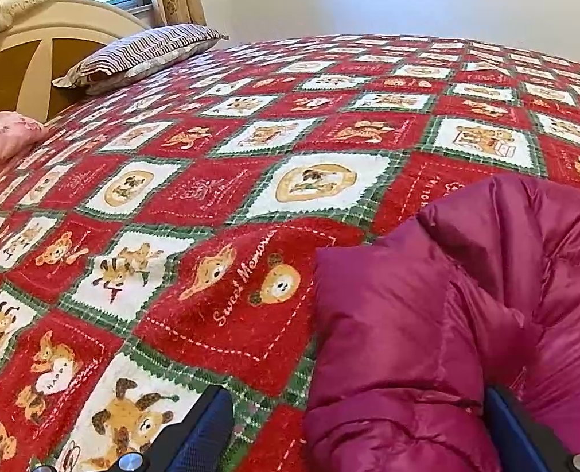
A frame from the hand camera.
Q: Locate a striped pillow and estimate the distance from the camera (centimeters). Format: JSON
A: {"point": [146, 54], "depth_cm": 103}
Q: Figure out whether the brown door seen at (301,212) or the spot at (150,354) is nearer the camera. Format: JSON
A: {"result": null}
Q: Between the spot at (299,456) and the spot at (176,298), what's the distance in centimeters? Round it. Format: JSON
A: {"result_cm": 10}
